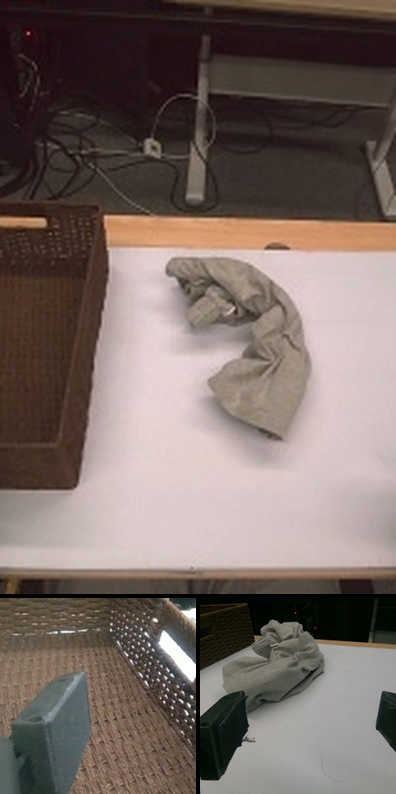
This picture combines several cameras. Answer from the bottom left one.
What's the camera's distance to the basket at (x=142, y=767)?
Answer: Approx. 0.261 meters.
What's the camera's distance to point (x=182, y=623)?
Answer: Approx. 0.263 meters.
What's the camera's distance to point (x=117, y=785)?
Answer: Approx. 0.246 meters.
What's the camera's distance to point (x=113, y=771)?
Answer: Approx. 0.257 meters.
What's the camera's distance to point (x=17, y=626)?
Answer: Approx. 0.409 meters.
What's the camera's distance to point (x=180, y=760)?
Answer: Approx. 0.269 meters.
